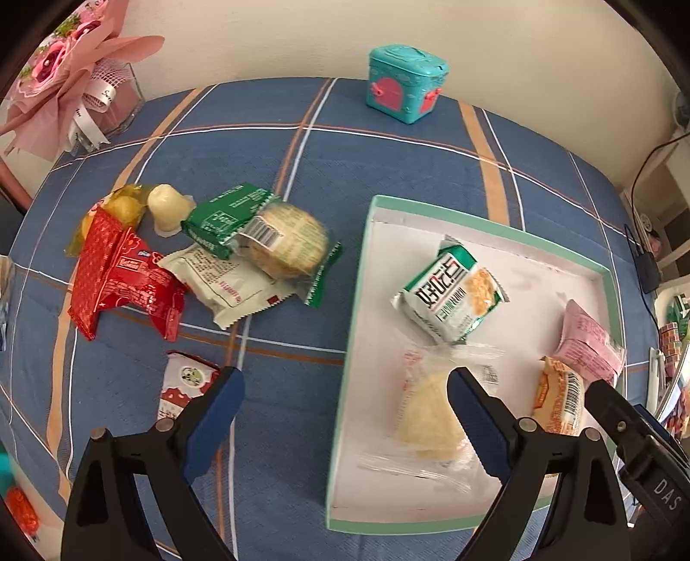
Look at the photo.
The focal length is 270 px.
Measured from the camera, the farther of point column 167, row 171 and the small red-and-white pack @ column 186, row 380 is point column 167, row 171.
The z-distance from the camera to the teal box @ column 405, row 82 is 211 millimetres.
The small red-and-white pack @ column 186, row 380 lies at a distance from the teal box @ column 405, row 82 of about 338 millimetres.
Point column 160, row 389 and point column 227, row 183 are 190 millimetres apart.
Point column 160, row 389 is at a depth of 159 millimetres.
